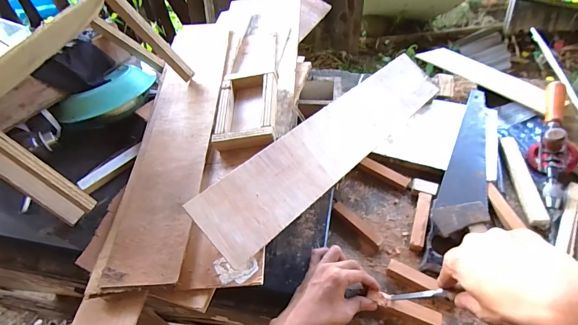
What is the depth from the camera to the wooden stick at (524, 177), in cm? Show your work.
Edge pixels: (503, 136), (544, 229)
Actual span across the view ≈ 18.3 cm
Span in the image = sqrt((544 - 503)^2 + (229 - 136)^2) = 102 px
Focal length ≈ 330 px
Distance = focal length * actual span / span in the image = 330 * 18.3 / 102 = 59.2 cm
